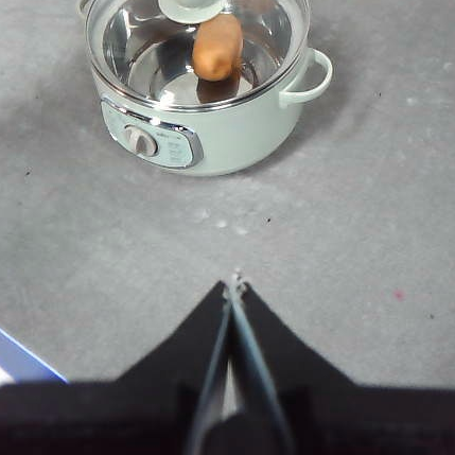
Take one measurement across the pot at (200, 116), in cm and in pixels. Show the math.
Physical size ≈ 23.5 cm
Opposite edges: (99, 97), (310, 19)
Size in pixels = √((310 − 99)² + (97 − 19)²) = 225 px
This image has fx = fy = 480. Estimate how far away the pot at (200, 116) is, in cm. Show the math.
Depth = focal length × physical size ÷ size in pixels = 480 × 23.5 ÷ 225 = 50.1 cm
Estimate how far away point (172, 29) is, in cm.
59.1
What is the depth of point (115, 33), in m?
0.544
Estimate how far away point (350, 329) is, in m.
0.480
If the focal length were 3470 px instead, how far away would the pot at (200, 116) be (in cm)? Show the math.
Depth = focal length × physical size ÷ size in pixels = 3470 × 23.5 ÷ 225 = 362.4 cm
